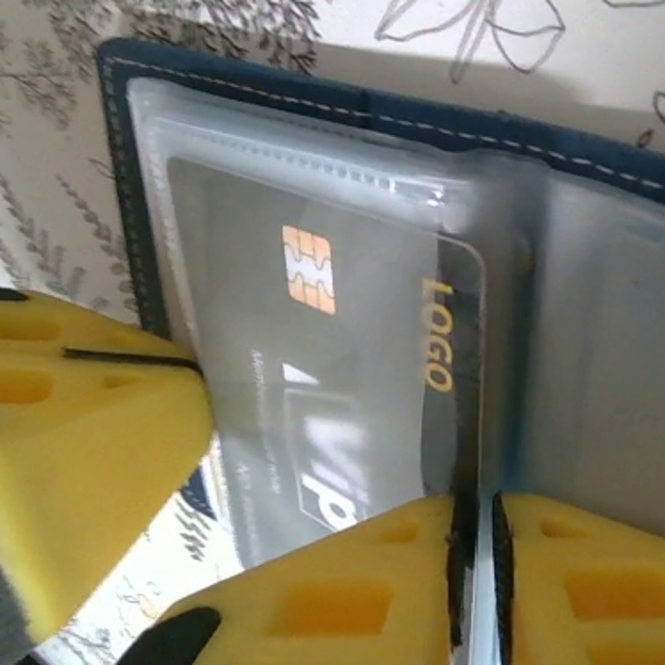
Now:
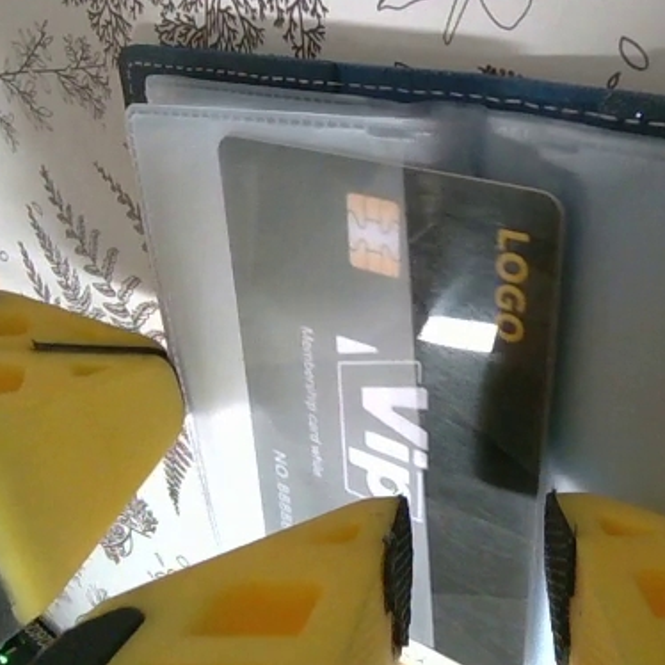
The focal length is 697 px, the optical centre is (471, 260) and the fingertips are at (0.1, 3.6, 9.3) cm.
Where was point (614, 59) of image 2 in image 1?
[647, 115]
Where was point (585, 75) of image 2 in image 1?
[613, 131]
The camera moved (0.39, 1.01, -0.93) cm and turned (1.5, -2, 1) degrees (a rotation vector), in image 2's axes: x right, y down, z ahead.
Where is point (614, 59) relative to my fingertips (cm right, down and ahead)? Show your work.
In image 1: (647, 115)
Lens distortion: small
Corrected for the turn = (647, 115) rotated by (-1.5, 2, -1) degrees = (670, 129)
Parallax in y = 129 − 59 = 70 px
Pixels from centre = 129 − 260 = -131 px
Depth = (focal length × move down − pixels from centre × move ahead) / parallax = (697 × 1.01 − (-131) × (-0.93)) / 70 = (703.97 − 121.83) / 70 = 582.14 / 70 = 8.3 cm
Right of the camera = (x − centre x) × depth / focal length = (614 − 471) × 8.3 / 697 = 1.7 cm
Down from the camera = (y − centre y) × depth / focal length = (59 − 260) × 8.3 / 697 = -2.4 cm
From the fingertips = (right, down, depth) − fingertips = (1.7, -2.4, 8.3) − (0.1, 3.6, 9.3) = (1.6, -6.0, -1.0) cm
Between the fingers? no
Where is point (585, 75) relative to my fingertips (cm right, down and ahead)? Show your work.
In image 1: (613, 131)
Lens distortion: small
Corrected for the turn = (613, 131) rotated by (-1.5, 2, -1) degrees = (636, 146)
Parallax in y = 146 − 75 = 71 px
Pixels from centre = 146 − 260 = -114 px
Depth = (focal length × move down − pixels from centre × move ahead) / parallax = (697 × 1.01 − (-114) × (-0.93)) / 71 = (703.97 − 106.02) / 71 = 597.95 / 71 = 8.4 cm
Right of the camera = (x − centre x) × depth / focal length = (585 − 471) × 8.4 / 697 = 1.4 cm
Down from the camera = (y − centre y) × depth / focal length = (75 − 260) × 8.4 / 697 = -2.2 cm
From the fingertips = (right, down, depth) − fingertips = (1.4, -2.2, 8.4) − (0.1, 3.6, 9.3) = (1.3, -5.8, -0.9) cm
Between the fingers? no
